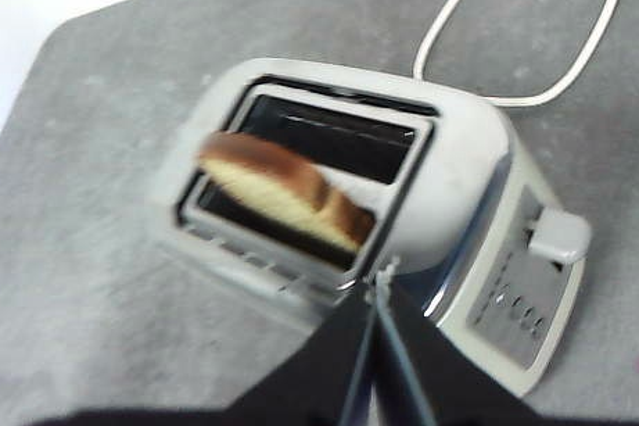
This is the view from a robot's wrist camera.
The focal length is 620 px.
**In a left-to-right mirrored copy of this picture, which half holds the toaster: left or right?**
left

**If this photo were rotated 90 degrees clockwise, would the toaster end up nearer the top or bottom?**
bottom

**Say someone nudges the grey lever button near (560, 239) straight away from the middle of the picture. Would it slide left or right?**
right

